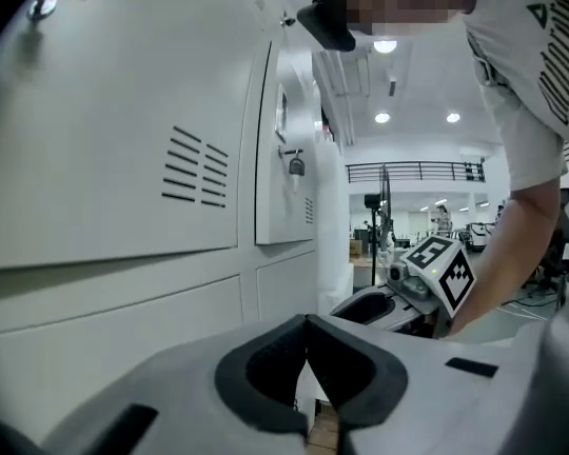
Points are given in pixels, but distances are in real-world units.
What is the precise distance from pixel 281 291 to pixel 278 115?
31.6 centimetres

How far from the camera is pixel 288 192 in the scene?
28.9cm

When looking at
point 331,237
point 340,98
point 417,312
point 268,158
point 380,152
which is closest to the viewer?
point 417,312

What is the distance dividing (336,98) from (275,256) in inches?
225.49

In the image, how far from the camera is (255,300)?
0.207 m

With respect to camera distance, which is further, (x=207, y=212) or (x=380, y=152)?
(x=380, y=152)

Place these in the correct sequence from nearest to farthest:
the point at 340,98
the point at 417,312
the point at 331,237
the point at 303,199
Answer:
the point at 417,312 < the point at 303,199 < the point at 331,237 < the point at 340,98

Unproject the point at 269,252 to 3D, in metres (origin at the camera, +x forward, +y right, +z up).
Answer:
(0.245, -0.024, -0.038)

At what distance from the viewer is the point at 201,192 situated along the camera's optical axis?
0.143 m

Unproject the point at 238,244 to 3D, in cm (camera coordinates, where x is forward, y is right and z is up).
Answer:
(18.6, -5.4, -2.0)

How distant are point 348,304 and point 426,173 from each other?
7527 millimetres

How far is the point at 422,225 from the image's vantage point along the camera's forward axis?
467.3cm

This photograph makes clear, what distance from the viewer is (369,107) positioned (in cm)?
425.4

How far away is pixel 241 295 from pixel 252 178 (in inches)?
5.94

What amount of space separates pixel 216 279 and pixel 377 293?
220 millimetres

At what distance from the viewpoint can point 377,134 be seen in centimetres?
539.5

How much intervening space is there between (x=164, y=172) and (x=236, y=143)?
9.8 centimetres

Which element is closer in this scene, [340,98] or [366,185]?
[340,98]

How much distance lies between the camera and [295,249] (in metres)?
0.335

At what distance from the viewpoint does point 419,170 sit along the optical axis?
4.859m

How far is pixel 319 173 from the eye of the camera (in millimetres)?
514

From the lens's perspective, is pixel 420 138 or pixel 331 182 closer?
pixel 331 182

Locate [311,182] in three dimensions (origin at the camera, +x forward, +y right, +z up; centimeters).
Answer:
(43.9, 7.4, 12.8)
